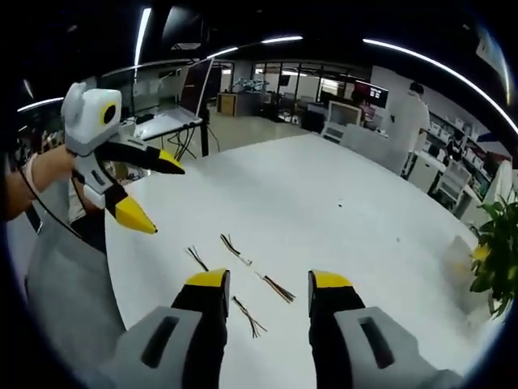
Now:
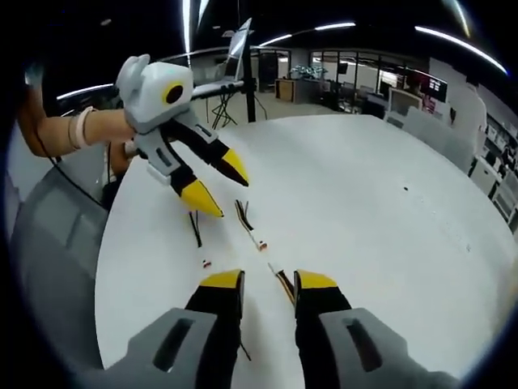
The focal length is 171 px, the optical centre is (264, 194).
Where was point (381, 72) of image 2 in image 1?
[322, 80]
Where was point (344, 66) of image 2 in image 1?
[286, 78]
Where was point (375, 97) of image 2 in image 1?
[315, 106]
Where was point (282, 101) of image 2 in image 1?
[224, 115]
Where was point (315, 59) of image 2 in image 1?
[257, 71]
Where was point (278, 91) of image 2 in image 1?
[220, 106]
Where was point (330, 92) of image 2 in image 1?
[271, 104]
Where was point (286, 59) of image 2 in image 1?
[229, 71]
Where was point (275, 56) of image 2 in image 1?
[219, 69]
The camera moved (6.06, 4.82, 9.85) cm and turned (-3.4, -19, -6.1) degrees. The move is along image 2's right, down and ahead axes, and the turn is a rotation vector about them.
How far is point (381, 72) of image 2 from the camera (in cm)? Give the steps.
Same point in image 1: (322, 80)
Lens distortion: too large to triangulate
Depth ≈ 266.2 cm
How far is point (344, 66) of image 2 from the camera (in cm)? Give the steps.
Same point in image 1: (286, 78)
Lens distortion: too large to triangulate
Depth ≈ 301.9 cm
